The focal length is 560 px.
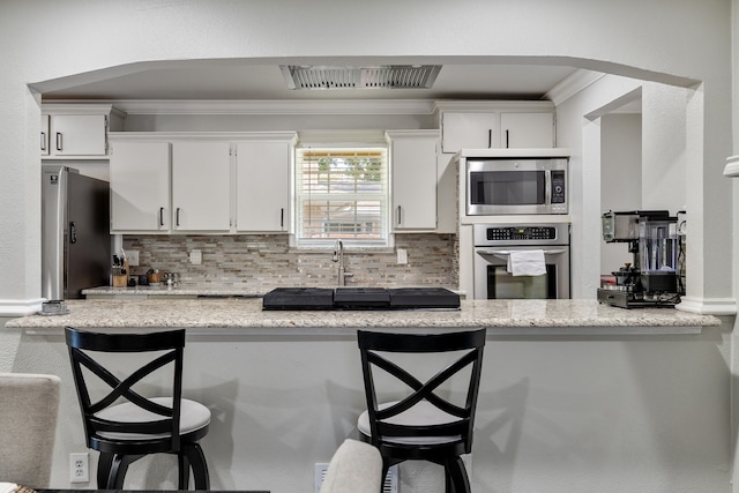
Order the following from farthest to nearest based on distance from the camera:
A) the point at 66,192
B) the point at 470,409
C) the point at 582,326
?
the point at 66,192 > the point at 582,326 > the point at 470,409

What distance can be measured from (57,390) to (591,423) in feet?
6.52

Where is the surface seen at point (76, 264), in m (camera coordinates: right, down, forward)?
(-2.09, 0.13, 4.00)

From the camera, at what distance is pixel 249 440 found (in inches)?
91.7

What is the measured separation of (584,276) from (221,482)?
2.72 metres

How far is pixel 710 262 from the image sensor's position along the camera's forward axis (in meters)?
2.37

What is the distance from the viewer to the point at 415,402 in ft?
5.89

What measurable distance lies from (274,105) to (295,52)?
2.34 m

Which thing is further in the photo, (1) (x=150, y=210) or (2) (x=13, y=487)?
(1) (x=150, y=210)

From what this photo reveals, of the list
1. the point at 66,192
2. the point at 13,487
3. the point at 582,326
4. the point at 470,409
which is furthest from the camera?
the point at 66,192

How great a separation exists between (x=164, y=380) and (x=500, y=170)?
2.72 m

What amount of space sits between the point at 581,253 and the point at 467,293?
84 cm

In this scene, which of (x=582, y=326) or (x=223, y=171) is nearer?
(x=582, y=326)

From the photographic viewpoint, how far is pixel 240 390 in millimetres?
2328

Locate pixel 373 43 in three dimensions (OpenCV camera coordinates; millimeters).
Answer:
(17, -845, 2328)

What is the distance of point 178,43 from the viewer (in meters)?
2.34

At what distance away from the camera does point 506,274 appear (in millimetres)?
4012

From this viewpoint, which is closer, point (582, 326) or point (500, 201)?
point (582, 326)

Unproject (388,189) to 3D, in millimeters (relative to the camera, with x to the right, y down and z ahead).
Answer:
(160, -475, 4703)

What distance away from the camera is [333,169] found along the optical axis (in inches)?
190

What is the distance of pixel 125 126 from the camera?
4727mm

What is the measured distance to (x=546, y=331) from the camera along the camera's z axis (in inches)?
91.8

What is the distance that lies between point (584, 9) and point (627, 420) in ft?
5.66
